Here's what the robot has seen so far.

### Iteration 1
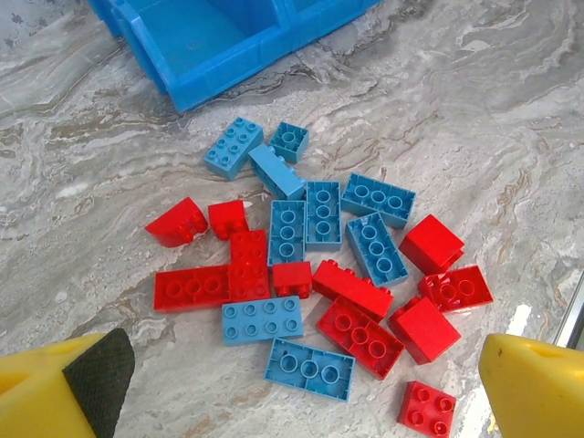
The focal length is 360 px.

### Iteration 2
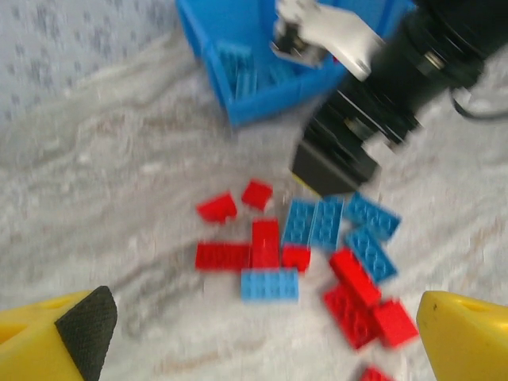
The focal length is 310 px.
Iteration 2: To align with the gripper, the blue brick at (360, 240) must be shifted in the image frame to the left.
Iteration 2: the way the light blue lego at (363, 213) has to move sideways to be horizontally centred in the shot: left.
